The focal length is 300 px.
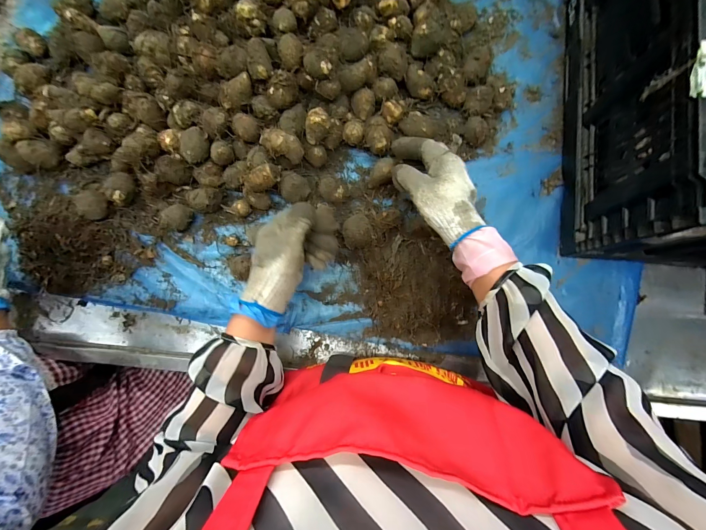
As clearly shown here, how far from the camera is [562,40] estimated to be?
1.635 ft

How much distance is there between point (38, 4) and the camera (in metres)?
0.515

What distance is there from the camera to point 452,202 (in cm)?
33.8

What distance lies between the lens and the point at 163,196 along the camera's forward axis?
46.9 centimetres

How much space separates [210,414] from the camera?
309 mm

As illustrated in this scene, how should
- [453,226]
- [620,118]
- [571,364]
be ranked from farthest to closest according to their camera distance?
[620,118] → [453,226] → [571,364]

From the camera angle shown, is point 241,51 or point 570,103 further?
point 570,103

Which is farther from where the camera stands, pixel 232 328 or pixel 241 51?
pixel 241 51

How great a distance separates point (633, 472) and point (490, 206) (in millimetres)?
373

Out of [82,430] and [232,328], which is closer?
[232,328]

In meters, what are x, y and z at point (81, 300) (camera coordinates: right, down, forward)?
(-0.428, 0.056, 0.468)

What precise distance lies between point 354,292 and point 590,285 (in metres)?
0.368

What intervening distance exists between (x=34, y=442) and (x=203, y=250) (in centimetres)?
28.0

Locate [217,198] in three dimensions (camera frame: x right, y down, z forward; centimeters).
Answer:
(-20.5, -10.1, 45.1)

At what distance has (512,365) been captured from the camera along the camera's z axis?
1.034 feet

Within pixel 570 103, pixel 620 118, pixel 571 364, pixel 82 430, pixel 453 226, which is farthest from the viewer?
pixel 570 103

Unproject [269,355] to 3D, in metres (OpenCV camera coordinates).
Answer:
(-0.101, 0.110, 0.362)

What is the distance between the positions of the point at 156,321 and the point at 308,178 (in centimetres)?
32.8

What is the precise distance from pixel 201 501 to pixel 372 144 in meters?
0.447

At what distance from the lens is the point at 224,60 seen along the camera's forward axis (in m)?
0.418

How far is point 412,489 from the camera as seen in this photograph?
0.182m

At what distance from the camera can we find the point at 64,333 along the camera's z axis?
463mm

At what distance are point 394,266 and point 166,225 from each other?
1.158 ft
